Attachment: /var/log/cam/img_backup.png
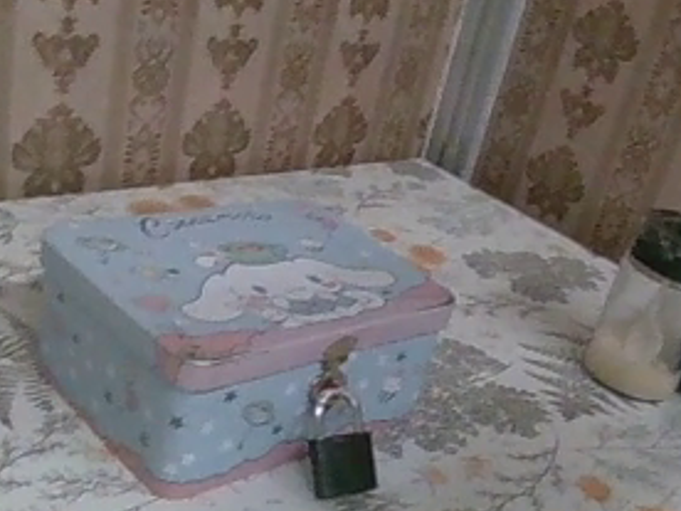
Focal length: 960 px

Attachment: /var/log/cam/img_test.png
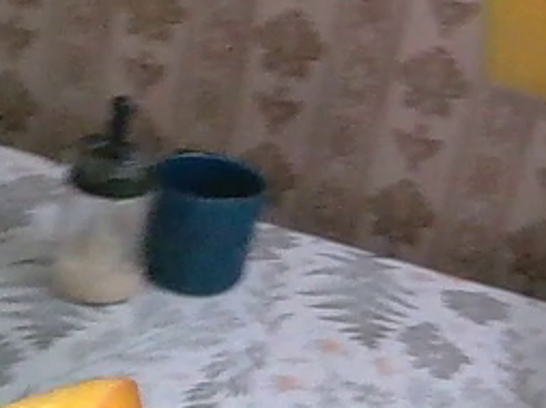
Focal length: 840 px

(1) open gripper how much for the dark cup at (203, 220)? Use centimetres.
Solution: 8.0 centimetres
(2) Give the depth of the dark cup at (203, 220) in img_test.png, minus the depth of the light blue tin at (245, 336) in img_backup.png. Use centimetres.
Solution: 20.0 centimetres
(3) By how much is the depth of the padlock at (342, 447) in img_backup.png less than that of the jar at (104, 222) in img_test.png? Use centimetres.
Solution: 13.1 centimetres
